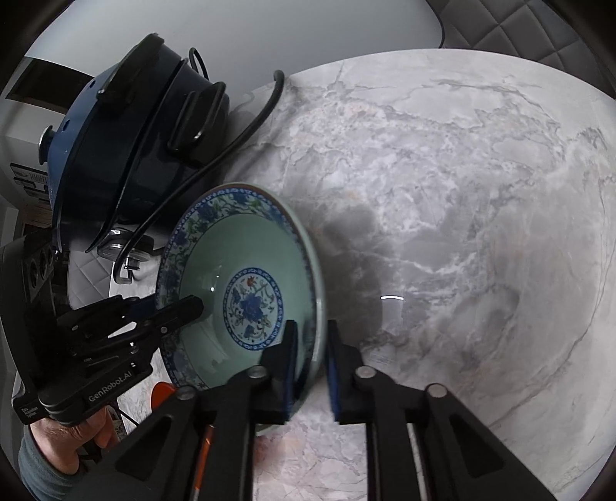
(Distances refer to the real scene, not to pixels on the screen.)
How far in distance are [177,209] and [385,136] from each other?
17.5 cm

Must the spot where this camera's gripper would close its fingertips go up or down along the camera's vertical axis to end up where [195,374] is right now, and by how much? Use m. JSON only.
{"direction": "down", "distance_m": 0.044}

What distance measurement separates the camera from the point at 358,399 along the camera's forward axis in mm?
69

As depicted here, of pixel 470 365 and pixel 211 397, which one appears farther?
pixel 470 365

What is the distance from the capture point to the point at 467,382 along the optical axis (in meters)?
0.094

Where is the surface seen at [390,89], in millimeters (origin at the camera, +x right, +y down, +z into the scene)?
(63, -138, 137)

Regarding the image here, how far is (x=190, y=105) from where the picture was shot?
0.153 m

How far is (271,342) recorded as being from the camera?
150 mm

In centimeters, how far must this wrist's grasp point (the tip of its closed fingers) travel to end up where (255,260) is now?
6.1

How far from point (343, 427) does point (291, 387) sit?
80 mm

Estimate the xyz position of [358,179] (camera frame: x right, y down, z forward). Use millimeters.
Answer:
(31, -56, 143)

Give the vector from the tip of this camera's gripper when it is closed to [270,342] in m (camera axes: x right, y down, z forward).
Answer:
(-0.026, 0.013, 0.021)

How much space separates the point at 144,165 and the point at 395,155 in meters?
0.180

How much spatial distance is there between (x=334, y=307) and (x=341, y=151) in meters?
0.106

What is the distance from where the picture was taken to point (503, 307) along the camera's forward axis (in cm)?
9.0

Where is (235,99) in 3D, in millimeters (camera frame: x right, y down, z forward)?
(-97, -220, 242)

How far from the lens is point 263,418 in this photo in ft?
0.215

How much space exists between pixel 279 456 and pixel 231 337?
105mm

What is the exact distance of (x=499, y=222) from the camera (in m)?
0.096

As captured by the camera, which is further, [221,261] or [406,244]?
[221,261]

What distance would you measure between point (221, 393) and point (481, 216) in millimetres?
147

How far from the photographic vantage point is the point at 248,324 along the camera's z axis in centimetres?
16.0

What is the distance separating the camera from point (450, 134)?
0.113 metres

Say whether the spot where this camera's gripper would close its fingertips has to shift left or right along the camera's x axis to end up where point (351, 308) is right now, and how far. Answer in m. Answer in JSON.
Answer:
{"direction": "right", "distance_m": 0.023}

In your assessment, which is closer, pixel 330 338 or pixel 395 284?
pixel 330 338

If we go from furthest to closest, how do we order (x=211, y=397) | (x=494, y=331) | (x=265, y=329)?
(x=265, y=329) → (x=494, y=331) → (x=211, y=397)

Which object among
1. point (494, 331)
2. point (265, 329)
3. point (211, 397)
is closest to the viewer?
point (211, 397)
